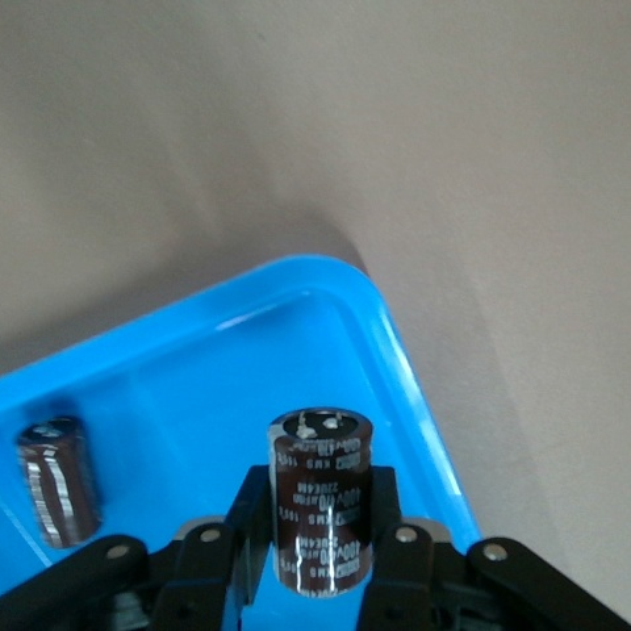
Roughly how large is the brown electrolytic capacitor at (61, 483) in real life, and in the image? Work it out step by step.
Actual size: about 6.4 cm
Endpoints: (46, 422), (76, 543)
Size in pixels = sqrt((76 - 46)^2 + (543 - 422)^2) = 125 px
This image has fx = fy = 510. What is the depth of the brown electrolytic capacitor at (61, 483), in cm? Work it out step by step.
Distance from the camera = focal length * actual size / size in pixels = 510 * 6.4 / 125 = 26.1 cm
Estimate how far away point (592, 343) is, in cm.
26.5
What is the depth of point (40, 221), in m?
0.237
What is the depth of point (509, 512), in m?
0.295
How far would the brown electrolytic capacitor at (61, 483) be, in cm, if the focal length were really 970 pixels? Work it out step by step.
Distance from the camera = focal length * actual size / size in pixels = 970 * 6.4 / 125 = 49.7 cm
